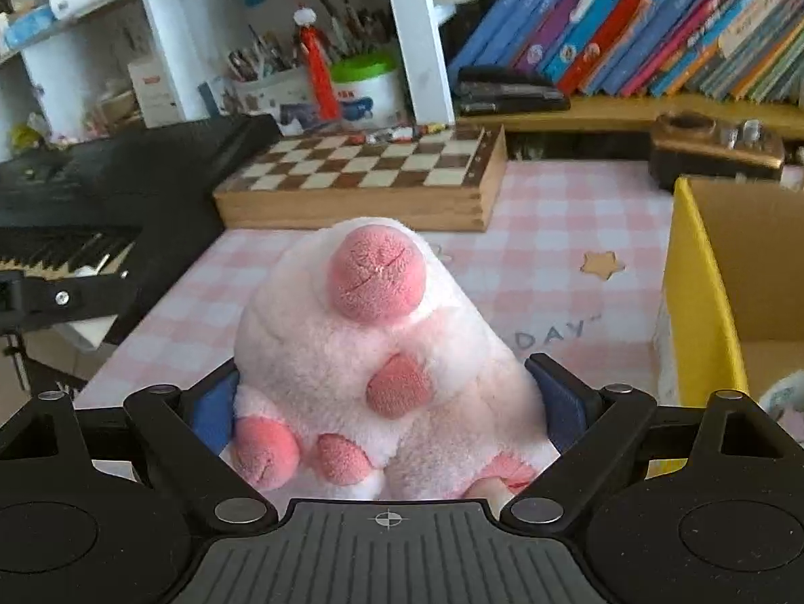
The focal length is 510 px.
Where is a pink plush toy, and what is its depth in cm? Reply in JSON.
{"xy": [369, 355], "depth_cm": 10.0}
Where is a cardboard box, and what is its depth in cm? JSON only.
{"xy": [796, 260], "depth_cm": 22.0}
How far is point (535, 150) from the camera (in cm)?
55.8
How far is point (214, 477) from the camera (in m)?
0.06
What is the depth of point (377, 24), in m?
0.72
